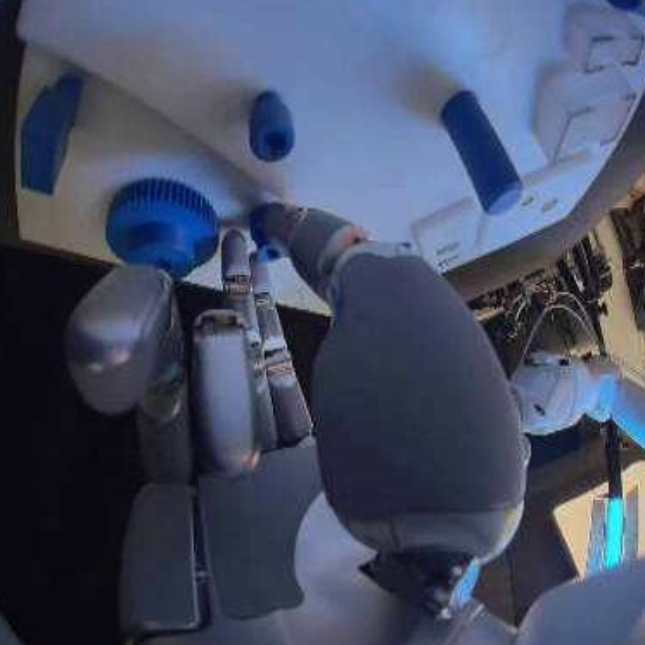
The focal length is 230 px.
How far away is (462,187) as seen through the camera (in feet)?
0.437

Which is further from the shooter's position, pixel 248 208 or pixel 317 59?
pixel 248 208

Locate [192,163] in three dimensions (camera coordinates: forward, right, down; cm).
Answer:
(7.8, -5.3, -5.2)

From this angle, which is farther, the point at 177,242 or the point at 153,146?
the point at 177,242

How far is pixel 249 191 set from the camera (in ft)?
0.337

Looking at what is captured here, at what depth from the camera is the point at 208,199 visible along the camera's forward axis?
0.099 meters

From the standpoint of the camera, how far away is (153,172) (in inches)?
2.88

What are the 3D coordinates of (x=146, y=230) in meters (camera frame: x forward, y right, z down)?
(0.084, -0.080, -0.032)

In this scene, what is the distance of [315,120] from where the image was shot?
67 millimetres

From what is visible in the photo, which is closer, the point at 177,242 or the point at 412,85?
the point at 412,85

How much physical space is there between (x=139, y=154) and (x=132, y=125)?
0.48 inches

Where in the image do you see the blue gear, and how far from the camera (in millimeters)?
(161, 222), 87 millimeters

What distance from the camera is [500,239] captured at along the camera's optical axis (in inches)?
8.81

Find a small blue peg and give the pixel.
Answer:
(267, 222)

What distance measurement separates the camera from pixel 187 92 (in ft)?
0.150

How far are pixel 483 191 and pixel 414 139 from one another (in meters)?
0.036

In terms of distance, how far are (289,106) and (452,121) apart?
0.059 meters

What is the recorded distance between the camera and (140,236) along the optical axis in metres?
0.084
